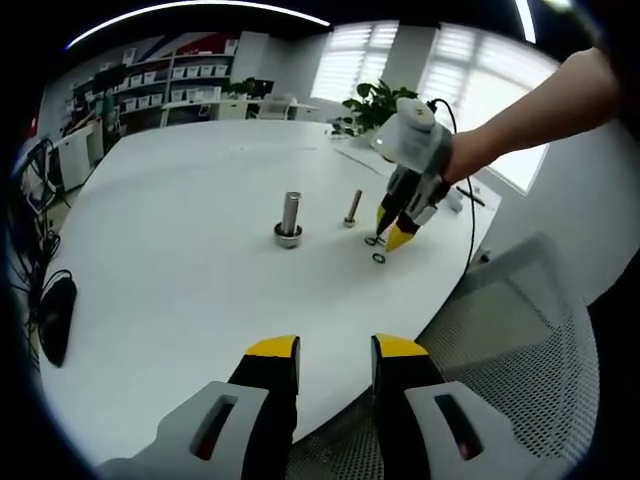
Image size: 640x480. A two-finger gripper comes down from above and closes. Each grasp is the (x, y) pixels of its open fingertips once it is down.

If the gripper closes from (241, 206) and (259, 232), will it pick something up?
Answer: No

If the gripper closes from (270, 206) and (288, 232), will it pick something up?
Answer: Yes

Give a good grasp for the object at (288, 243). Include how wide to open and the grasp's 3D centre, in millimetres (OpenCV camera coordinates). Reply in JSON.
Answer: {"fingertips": [[270, 215], [307, 221]], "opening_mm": 45, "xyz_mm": [-52, -30, 247]}

